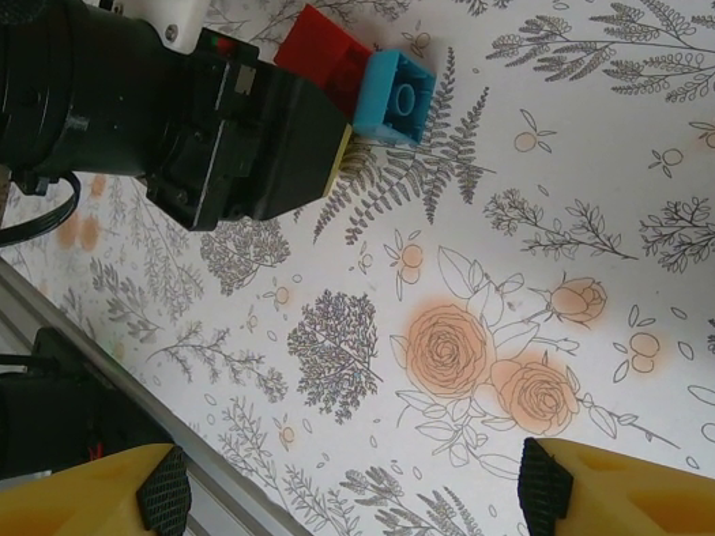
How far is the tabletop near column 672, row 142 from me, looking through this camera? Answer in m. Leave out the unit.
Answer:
0.18
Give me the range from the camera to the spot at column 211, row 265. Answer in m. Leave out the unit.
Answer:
0.32
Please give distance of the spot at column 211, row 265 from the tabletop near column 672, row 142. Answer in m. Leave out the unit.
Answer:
0.24
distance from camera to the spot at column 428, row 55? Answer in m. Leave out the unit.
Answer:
0.24
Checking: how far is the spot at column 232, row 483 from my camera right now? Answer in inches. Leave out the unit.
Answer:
12
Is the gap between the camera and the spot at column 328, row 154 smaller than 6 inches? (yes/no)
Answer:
No
